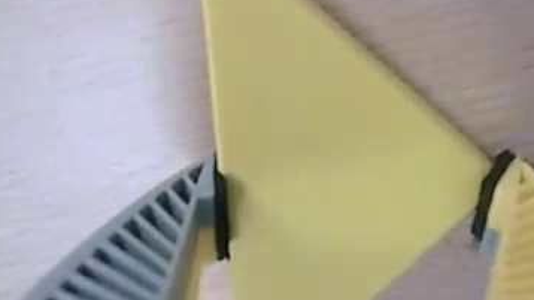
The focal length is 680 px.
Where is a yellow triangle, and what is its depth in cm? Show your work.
Pixel: (346, 173)
Edges: (220, 159), (462, 135)
Span in pixels = √((462 - 220)² + (159 - 135)²) = 243 px
Physical span ≈ 4.3 cm
Distance from the camera = focal length · physical span / span in pixels = 680 · 4.3 / 243 = 12.0 cm
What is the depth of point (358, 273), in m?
0.131
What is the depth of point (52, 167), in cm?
12.7
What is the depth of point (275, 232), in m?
0.127
